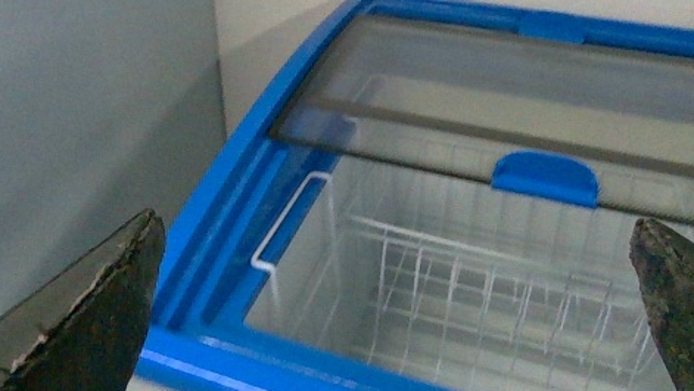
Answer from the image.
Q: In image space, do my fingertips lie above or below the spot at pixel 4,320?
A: above
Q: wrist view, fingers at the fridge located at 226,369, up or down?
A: down
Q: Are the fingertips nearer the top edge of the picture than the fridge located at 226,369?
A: yes
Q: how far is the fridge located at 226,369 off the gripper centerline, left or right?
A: left 82 mm
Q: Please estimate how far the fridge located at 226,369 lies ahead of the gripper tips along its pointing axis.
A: 157 mm
